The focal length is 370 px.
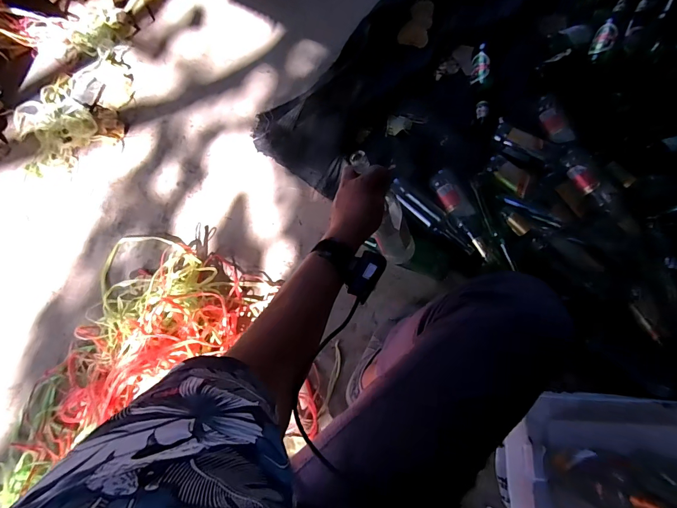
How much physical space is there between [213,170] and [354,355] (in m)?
0.676

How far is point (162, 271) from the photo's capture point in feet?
2.943

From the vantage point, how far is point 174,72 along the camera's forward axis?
127.0cm

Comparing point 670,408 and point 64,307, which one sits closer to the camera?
point 670,408

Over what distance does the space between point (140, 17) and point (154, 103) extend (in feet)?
1.341

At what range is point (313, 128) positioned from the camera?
3.475 ft

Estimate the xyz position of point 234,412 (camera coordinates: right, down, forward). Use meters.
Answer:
(-0.073, 0.112, 0.263)

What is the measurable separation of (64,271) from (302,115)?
0.855 m

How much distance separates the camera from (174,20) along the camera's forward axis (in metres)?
1.339

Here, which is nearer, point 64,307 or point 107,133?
point 64,307

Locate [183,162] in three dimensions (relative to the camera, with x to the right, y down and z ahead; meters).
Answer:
(-0.474, -0.279, 1.136)

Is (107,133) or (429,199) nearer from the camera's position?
(429,199)

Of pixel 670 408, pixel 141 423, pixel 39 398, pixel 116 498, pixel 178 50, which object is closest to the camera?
pixel 116 498

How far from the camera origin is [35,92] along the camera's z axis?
1.224 metres

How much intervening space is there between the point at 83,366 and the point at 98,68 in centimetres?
98.8

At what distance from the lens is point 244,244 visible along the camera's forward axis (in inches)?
39.98

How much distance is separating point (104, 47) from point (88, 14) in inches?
7.41

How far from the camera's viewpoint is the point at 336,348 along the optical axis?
914mm

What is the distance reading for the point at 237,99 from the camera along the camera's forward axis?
119.4cm

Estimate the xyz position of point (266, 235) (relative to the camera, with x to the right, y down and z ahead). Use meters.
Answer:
(-0.196, -0.050, 1.020)

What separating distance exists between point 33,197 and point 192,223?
54.1 centimetres

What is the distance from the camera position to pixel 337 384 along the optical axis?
896 millimetres

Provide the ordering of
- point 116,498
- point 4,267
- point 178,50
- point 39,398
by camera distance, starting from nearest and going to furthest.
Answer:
point 116,498 → point 39,398 → point 4,267 → point 178,50
